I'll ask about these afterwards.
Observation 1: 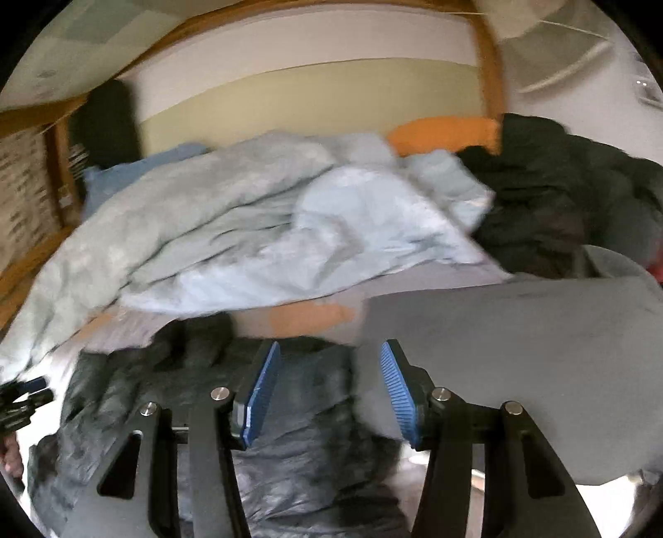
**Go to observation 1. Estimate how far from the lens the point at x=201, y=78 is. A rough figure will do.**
About 63 cm.

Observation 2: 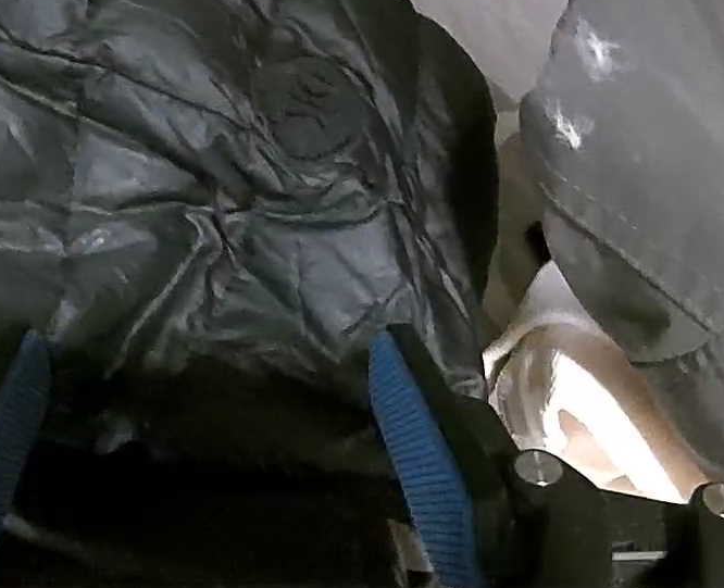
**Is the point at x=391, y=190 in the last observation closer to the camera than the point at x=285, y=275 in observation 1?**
Yep.

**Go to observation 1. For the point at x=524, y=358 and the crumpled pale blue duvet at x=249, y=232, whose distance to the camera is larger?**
The crumpled pale blue duvet at x=249, y=232.

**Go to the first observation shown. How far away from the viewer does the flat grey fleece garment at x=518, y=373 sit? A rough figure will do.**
About 12 cm.

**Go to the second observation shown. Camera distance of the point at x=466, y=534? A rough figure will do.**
About 8 cm.

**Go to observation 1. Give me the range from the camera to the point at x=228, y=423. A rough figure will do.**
About 7 cm.

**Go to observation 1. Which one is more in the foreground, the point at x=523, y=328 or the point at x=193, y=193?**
The point at x=523, y=328.

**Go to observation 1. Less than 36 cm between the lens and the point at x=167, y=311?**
Nope.

